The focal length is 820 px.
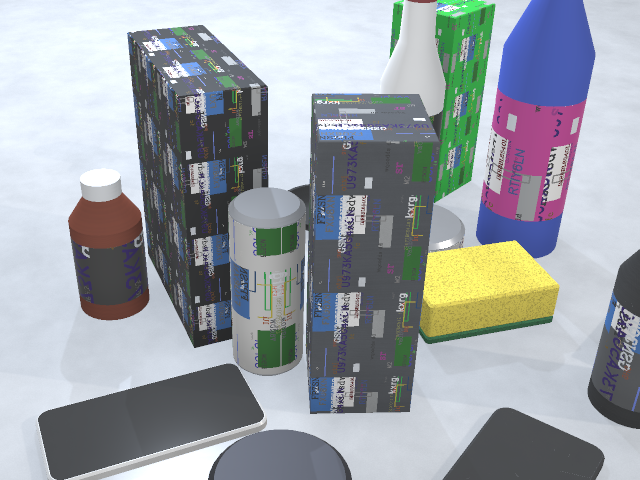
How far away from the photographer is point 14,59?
118.0cm

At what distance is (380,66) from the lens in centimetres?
119.8

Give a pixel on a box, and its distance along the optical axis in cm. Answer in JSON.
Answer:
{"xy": [195, 164], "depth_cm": 55.3}

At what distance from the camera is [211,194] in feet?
1.869

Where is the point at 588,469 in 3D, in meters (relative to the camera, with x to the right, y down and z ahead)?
(0.172, 0.147, 0.525)

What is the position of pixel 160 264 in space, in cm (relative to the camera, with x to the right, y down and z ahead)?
(-13.6, 2.1, 69.6)

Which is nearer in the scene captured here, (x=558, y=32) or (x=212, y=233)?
(x=212, y=233)

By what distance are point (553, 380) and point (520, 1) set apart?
1.090 meters

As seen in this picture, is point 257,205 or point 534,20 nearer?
point 257,205

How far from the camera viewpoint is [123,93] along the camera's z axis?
1.079 metres

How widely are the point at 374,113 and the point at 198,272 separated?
0.607 feet

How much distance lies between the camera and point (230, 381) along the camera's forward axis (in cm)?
58.8

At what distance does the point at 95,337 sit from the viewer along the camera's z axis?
639 millimetres

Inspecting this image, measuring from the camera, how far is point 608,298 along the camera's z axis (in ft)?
2.313

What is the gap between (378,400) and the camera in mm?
569

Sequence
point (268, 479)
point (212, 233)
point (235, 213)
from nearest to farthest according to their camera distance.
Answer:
1. point (268, 479)
2. point (235, 213)
3. point (212, 233)

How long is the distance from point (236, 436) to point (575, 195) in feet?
1.609

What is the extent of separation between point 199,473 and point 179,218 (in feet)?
0.589
